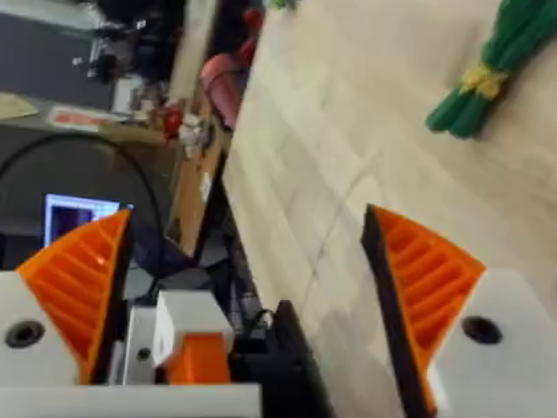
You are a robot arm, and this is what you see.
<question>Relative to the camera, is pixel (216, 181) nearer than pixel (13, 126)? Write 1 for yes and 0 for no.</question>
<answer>1</answer>
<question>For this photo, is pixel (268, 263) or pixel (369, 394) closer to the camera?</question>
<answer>pixel (369, 394)</answer>
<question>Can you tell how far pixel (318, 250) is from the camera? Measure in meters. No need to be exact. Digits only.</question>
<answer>0.51</answer>
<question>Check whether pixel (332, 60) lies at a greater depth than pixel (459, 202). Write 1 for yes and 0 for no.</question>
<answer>1</answer>
